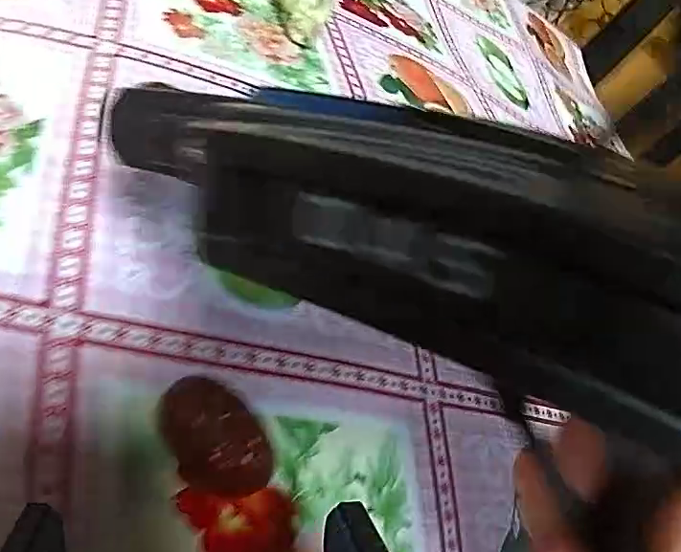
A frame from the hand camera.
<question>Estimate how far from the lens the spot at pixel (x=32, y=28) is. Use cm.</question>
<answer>approx. 19.0 cm</answer>
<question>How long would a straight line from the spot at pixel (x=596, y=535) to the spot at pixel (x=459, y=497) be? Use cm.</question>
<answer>approx. 8.7 cm</answer>
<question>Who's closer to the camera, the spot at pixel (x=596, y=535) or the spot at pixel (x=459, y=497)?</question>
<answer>the spot at pixel (x=596, y=535)</answer>
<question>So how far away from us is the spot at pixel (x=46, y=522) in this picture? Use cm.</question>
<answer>approx. 9.2 cm</answer>
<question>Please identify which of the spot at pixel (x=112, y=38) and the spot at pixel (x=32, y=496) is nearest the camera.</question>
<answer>the spot at pixel (x=32, y=496)</answer>
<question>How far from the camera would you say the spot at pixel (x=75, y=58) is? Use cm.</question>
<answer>approx. 19.3 cm</answer>
